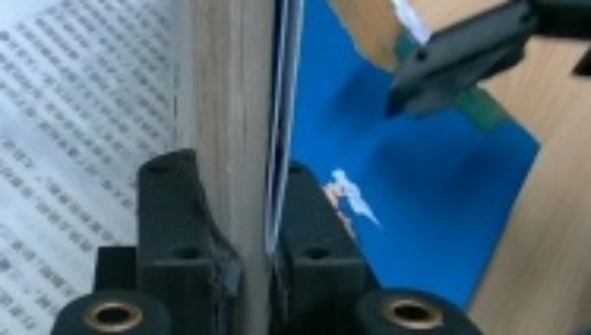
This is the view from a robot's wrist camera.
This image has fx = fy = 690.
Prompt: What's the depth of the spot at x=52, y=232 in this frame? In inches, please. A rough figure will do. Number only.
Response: 7

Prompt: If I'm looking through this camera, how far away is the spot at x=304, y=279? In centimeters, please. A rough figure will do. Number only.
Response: 8

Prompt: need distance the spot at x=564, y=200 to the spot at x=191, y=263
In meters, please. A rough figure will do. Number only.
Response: 0.29

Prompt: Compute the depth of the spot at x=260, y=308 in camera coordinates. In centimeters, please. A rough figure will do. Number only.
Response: 9

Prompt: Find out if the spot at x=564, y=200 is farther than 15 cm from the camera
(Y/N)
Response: Y

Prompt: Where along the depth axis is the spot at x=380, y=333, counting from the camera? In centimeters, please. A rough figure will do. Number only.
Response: 8

